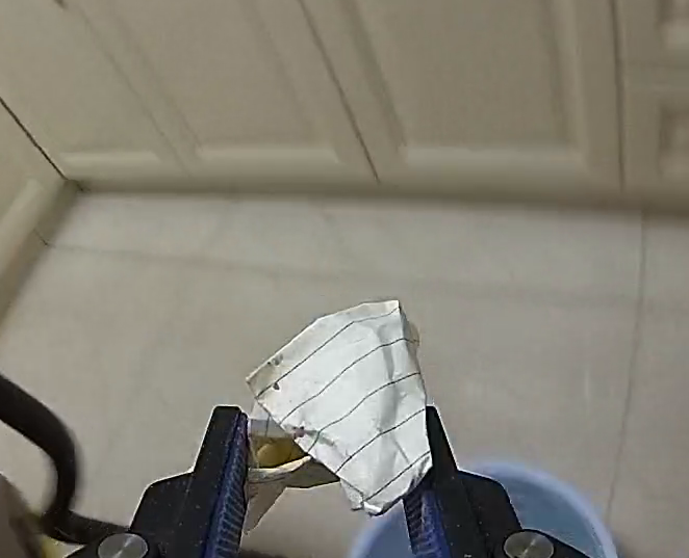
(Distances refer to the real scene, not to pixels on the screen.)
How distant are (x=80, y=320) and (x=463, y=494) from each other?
50.19 inches

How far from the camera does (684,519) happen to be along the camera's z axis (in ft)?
2.301

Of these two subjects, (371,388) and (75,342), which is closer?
(371,388)

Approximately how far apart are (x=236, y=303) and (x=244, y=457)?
1.043 m

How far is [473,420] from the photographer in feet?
2.889

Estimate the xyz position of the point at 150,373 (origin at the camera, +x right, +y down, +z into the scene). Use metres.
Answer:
(-0.345, 0.170, 1.104)

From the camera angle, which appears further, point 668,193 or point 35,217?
point 35,217

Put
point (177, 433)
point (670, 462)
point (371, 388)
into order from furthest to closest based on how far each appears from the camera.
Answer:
point (177, 433) > point (670, 462) > point (371, 388)

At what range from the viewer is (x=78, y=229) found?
1418mm

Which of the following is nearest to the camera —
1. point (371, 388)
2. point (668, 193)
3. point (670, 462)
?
point (371, 388)

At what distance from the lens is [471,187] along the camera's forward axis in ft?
3.383

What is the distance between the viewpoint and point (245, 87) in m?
0.993

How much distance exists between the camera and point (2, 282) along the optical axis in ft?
4.265

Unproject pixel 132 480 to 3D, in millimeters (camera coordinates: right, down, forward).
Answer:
(-346, 334, 985)

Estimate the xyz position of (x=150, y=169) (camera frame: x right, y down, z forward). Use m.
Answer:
(-0.404, -0.228, 1.287)

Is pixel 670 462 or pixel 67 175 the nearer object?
pixel 670 462

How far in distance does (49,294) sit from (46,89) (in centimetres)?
45.2

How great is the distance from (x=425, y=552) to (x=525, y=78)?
810 millimetres

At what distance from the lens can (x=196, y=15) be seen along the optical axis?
2.893 feet

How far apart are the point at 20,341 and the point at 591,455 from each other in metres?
1.138

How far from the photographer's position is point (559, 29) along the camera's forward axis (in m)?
0.721

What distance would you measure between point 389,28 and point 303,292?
0.482m

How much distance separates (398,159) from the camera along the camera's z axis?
1033 mm
